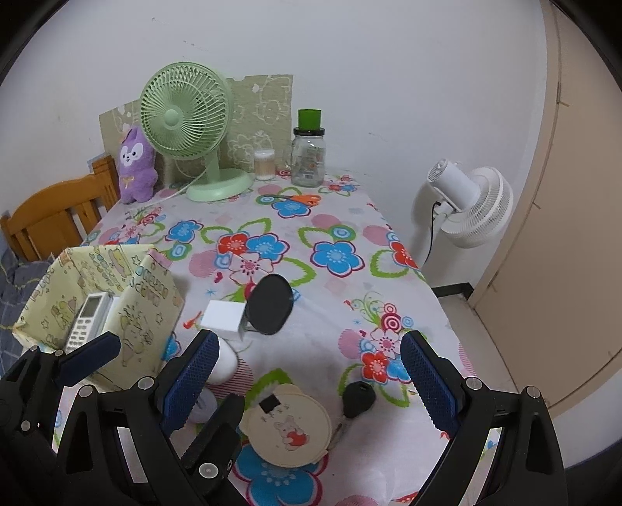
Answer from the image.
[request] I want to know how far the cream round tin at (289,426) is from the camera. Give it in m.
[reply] 0.179 m
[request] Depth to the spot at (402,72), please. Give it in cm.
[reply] 48.6 cm
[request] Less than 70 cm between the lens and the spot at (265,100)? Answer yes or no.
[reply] Yes
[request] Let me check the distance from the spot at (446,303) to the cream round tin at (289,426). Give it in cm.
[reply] 135.5 cm
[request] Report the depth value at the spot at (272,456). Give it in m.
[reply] 0.156 m
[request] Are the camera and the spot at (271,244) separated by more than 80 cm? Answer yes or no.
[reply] No
